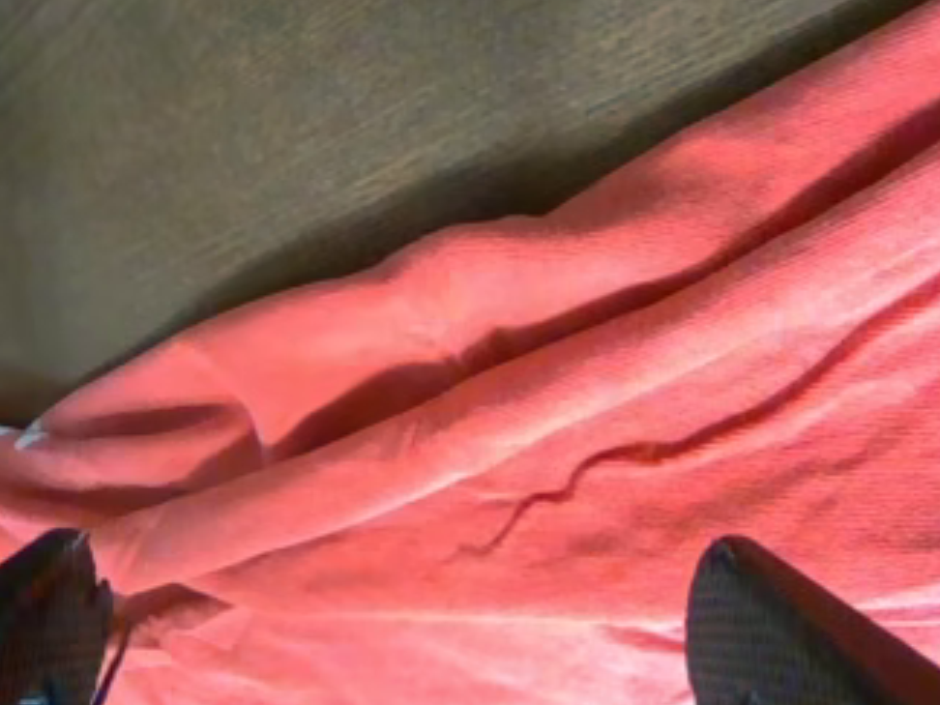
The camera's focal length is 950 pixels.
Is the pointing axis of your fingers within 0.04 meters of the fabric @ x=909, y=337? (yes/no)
No.
